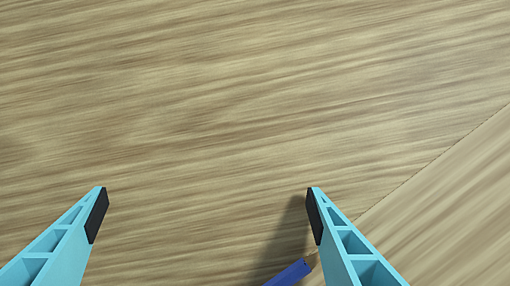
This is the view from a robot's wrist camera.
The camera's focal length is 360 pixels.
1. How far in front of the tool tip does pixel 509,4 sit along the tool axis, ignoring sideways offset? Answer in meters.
0.069 m.
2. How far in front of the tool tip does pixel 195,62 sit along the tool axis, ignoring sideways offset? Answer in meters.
0.054 m.
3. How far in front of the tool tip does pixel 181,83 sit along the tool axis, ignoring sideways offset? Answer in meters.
0.047 m.
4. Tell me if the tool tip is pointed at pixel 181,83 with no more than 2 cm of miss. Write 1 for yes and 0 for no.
0
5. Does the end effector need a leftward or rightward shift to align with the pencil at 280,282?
Right.
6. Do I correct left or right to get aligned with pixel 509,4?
Right.
